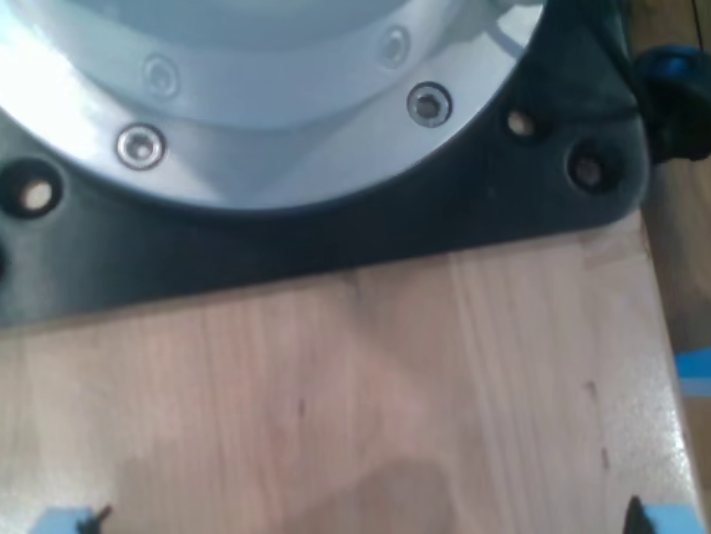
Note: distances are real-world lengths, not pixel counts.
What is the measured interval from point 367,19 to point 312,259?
0.069 meters

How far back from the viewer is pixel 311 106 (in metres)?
0.125

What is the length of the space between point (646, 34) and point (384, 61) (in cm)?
95.5

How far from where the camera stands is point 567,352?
0.184 metres

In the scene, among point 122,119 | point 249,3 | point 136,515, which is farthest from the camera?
point 136,515

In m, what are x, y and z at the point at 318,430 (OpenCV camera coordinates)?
(-0.007, 0.032, 0.178)

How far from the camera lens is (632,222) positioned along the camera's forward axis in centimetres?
19.0

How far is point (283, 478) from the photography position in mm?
176

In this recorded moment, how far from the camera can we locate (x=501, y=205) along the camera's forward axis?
184 millimetres

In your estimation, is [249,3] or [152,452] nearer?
[249,3]

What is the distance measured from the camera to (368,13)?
0.100 m

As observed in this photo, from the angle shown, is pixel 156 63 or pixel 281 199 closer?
pixel 156 63

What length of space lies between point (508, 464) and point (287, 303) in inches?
2.17

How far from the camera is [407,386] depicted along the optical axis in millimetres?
180

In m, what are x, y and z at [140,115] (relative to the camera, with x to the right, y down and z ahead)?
(-0.033, -0.023, 0.141)

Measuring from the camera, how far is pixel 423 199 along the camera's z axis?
16.5cm

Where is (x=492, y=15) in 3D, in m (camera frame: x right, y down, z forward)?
(0.021, -0.039, 0.139)

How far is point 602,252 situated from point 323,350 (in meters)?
0.062

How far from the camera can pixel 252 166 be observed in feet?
0.504

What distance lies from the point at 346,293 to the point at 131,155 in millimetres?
50

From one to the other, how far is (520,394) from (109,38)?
111 millimetres

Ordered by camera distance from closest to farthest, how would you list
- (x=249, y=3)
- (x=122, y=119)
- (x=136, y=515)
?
(x=249, y=3)
(x=122, y=119)
(x=136, y=515)

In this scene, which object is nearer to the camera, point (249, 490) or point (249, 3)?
point (249, 3)
